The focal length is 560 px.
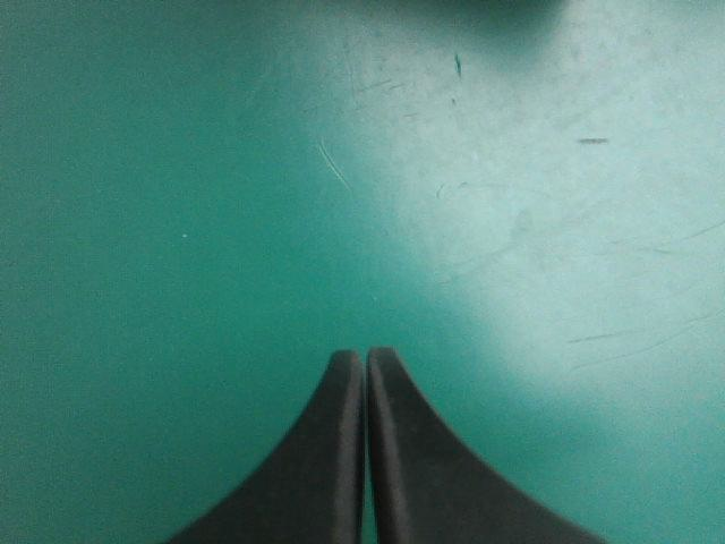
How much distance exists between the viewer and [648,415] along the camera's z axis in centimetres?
17.2

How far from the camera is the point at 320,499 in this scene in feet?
0.219

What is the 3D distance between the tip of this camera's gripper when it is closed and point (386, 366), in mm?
17

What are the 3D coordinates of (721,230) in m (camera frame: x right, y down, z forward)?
(0.112, -0.004, 0.174)

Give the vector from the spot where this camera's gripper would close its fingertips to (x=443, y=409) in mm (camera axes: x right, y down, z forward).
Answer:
(26, 22, 61)

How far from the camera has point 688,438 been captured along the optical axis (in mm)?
170

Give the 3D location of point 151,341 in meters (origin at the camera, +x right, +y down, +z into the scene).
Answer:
(-0.073, 0.034, 0.198)

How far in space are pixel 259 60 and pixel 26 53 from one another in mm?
93

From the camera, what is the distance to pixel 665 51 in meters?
0.182

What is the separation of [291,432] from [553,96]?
148 millimetres

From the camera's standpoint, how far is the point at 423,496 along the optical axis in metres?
0.067

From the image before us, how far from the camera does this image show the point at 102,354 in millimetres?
200

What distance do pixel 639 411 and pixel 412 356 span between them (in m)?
0.070

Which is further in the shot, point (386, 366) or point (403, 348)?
point (403, 348)

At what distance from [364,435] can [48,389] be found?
0.152 meters

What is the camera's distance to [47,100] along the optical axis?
0.701 ft

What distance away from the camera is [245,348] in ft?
0.633

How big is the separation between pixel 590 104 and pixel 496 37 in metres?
0.039

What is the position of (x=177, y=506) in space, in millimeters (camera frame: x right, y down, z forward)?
(-61, 89, 191)

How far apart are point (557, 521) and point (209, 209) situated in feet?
0.537

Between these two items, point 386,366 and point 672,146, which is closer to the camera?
point 386,366

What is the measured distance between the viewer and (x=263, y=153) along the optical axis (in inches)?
7.85

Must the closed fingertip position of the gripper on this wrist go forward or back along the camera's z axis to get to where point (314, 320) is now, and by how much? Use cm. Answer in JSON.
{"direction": "forward", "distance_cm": 7.0}

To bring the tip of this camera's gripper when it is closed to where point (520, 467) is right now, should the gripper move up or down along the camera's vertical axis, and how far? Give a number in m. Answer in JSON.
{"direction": "down", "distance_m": 0.038}

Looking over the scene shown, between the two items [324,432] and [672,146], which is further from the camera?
[672,146]
